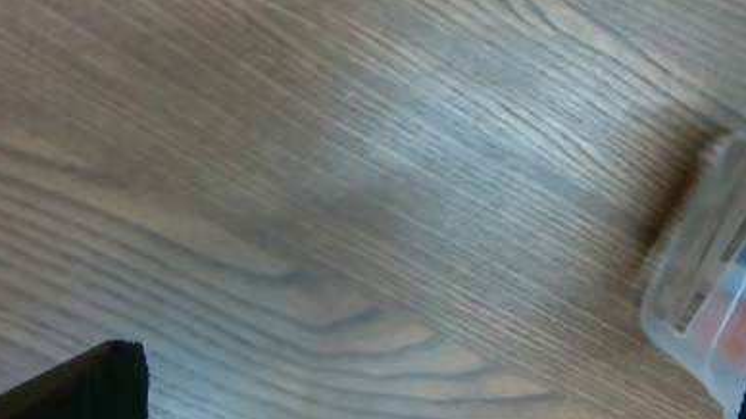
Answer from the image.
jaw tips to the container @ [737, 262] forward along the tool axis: 4.7 inches
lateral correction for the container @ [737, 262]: right
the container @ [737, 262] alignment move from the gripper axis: 4.3 inches to the right / 2.5 inches down
